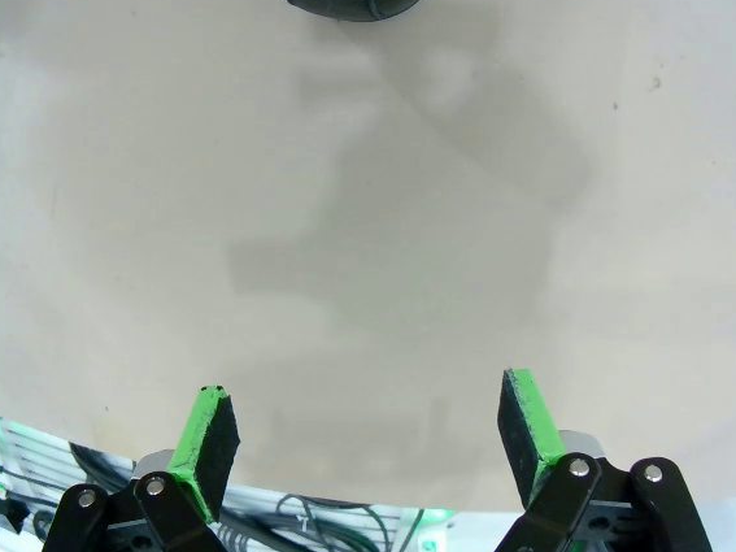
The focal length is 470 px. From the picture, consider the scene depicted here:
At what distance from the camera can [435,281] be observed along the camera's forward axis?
0.228 metres

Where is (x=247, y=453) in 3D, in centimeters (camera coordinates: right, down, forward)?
(-8.0, 11.7, 28.9)

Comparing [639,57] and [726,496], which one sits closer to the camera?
[639,57]

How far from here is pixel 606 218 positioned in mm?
208

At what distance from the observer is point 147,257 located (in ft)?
0.763

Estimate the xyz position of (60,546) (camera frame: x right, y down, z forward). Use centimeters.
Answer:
(-6.1, 5.3, 6.8)

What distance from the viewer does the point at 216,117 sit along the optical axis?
0.657 feet

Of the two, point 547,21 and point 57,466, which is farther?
point 57,466

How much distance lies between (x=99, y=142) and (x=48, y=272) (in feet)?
0.308

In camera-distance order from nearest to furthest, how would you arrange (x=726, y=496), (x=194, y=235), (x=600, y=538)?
(x=600, y=538) → (x=194, y=235) → (x=726, y=496)

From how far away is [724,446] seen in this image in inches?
10.64

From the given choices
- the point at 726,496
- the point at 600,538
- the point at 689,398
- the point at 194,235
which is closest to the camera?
the point at 600,538

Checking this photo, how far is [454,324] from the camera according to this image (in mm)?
237

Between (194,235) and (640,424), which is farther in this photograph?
(640,424)

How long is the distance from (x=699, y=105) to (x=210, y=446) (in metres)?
0.249

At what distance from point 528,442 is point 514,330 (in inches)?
5.42

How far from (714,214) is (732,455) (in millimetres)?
218

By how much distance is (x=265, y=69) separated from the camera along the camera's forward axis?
190mm

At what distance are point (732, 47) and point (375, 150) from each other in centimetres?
19.3

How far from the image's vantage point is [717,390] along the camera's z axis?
9.77 inches

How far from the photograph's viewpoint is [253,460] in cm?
29.2

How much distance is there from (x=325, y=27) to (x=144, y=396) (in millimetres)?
242

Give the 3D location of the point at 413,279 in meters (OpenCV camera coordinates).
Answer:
(0.022, 0.002, 0.229)
